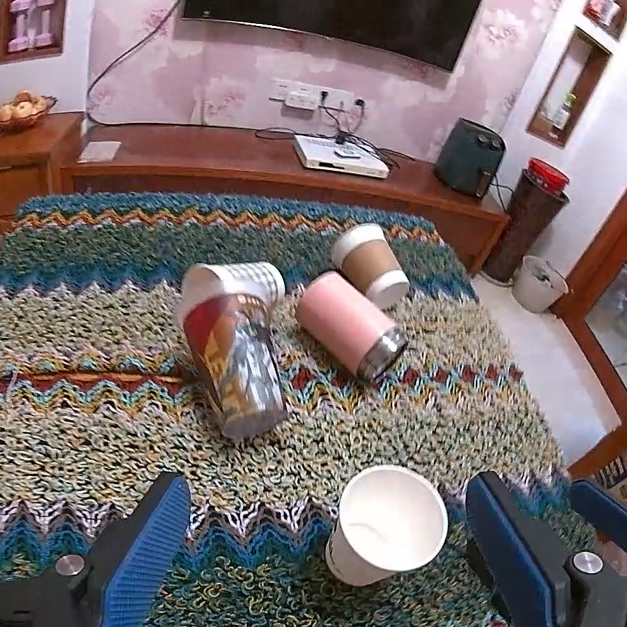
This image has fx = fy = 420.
Question: If the brown paper cup @ (371, 266) were picked up and set down right beside the white paper cup @ (388, 525), would it have moved mostly away from the camera or toward the camera?
Answer: Toward the camera.

Question: If the pink flask were in the middle of the frame, which direction, left or right, would the camera turn to put the printed metal tumbler there instead?
Answer: Left.

Question: To touch the white paper cup @ (388, 525) and then the printed metal tumbler, should the gripper travel to the right or left?
Answer: Left.

Question: Which of the brown paper cup @ (371, 266) or the checked cup @ (248, 279) would a right-to-left scan of the image pass over first?
Answer: The brown paper cup.

Question: Which of the pink flask or the checked cup @ (248, 279) would a right-to-left scan of the image pass over first?
Answer: The pink flask.

